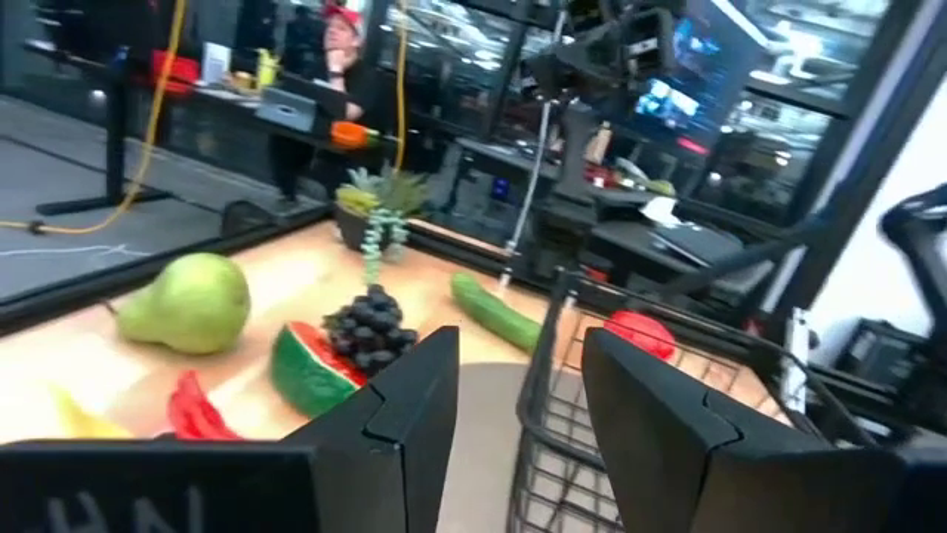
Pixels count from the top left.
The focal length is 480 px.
The horizontal offset in the image from the tool tip to the basket at (560, 495) is 5.2 cm right.
Relative to where the gripper currently aims, the red pepper at (199, 424) lies 17.4 cm left and 12.3 cm down.
Projected onto the approach axis, the distance from the fingertips to the red pepper at (199, 424) comes to 13.4 cm.
Only counting the approach direction, the basket at (560, 495) is forward of the fingertip plane by 18.9 cm.
